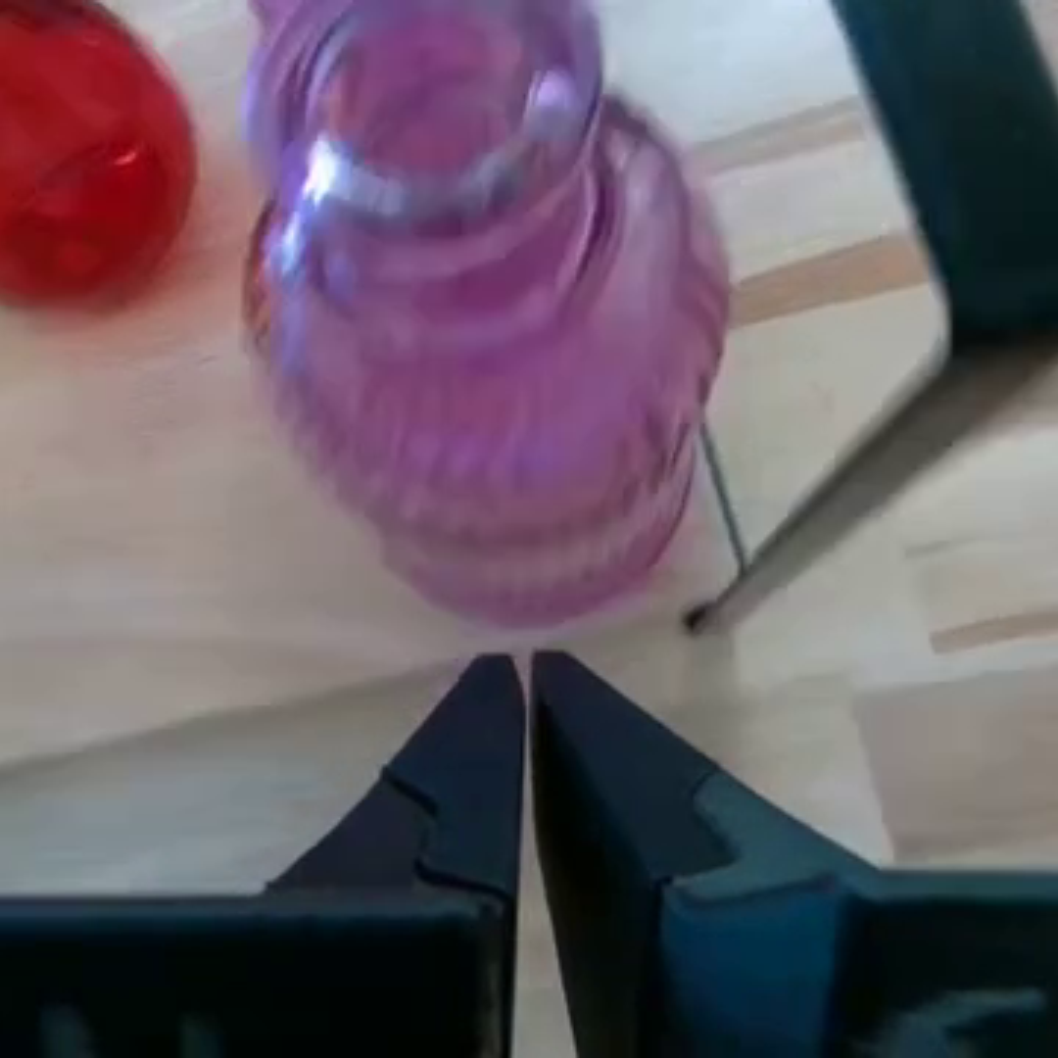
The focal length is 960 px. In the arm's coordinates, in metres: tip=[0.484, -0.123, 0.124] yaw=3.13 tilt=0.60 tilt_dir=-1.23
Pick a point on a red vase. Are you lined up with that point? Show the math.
Red vase: pixel (10, 101)
Spot straight below the gripper: (600, 709)
Offset right in the picture ≈ -0.097 m
Offset up in the picture ≈ 0.109 m
Picture right, in the arm's axes = (cos(yaw), sin(yaw)) = (cos(3.13), sin(3.13)) = (-1.000, 0.012)
Picture up, in the arm's axes = (-sin(yaw), cos(yaw)) = (-0.012, -1.000)
Move = offset right × picture right + offset up × picture up = -0.097 × (-1.000, 0.012) + 0.109 × (-0.012, -1.000) = (0.096, -0.110) m
Goal = tip + move = (0.484, -0.123) + (0.096, -0.110) = (0.580, -0.233) m
Length of the move = √(0.096² + (-0.110)²) = 0.146 m
Lined up (within 0.02 m)? 0.146 ≥ 0.02, so no
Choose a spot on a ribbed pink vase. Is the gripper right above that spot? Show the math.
Ribbed pink vase: pixel (486, 260)
Spot straight below the gripper: (600, 709)
Offset right in the picture ≈ 0.002 m
Offset up in the picture ≈ 0.037 m
Picture right, in the arm's axes = (cos(yaw), sin(yaw)) = (cos(3.13), sin(3.13)) = (-1.000, 0.012)
Picture up, in the arm's axes = (-sin(yaw), cos(yaw)) = (-0.012, -1.000)
Move = offset right × picture right + offset up × picture up = 0.002 × (-1.000, 0.012) + 0.037 × (-0.012, -1.000) = (-0.002, -0.037) m
Goal = tip + move = (0.484, -0.123) + (-0.002, -0.037) = (0.482, -0.160) m
Length of the move = √((-0.002)² + (-0.037)²) = 0.037 m
Lined up (within 0.02 m)? 0.037 ≥ 0.02, so no
